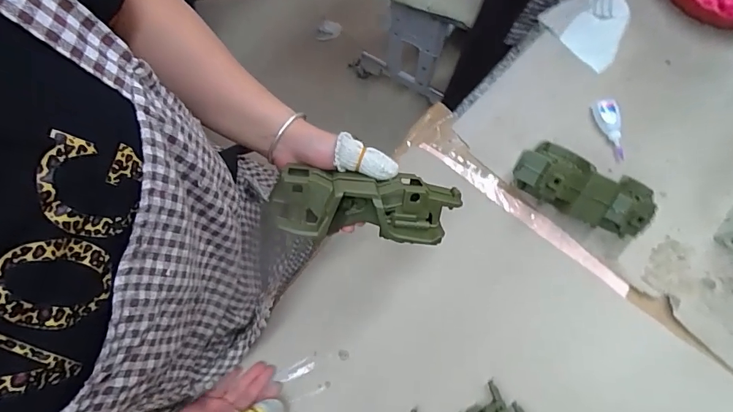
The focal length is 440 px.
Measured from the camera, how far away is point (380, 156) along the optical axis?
45.3 centimetres

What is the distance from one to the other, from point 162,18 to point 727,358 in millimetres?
783

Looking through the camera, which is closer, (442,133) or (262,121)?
(262,121)

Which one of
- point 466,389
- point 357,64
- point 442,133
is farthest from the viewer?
point 357,64

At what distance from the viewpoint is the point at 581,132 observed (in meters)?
0.68

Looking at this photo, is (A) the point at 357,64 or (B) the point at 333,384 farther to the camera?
(A) the point at 357,64

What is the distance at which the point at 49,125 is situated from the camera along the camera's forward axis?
0.665ft

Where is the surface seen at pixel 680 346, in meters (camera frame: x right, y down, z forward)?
(0.417, 0.186, 0.583)

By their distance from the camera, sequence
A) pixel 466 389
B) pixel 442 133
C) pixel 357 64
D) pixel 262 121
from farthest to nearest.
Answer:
1. pixel 357 64
2. pixel 442 133
3. pixel 466 389
4. pixel 262 121

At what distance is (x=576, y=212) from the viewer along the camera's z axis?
612mm

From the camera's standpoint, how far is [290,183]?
411 mm

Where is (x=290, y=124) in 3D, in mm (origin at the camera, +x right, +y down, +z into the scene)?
(-77, -81, 441)

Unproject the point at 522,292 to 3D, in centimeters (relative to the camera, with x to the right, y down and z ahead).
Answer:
(20.9, 11.6, 58.9)

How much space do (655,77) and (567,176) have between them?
0.920ft

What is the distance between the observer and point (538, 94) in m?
0.70

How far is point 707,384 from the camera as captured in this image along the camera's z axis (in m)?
0.57

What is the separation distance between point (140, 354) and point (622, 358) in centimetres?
55.9

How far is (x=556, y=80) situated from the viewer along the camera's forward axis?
0.70 metres

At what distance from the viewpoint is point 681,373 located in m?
0.57

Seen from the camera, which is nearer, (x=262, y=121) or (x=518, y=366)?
(x=262, y=121)

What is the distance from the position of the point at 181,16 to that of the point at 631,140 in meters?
0.64

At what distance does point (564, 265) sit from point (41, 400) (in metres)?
0.57

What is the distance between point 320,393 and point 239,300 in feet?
0.62
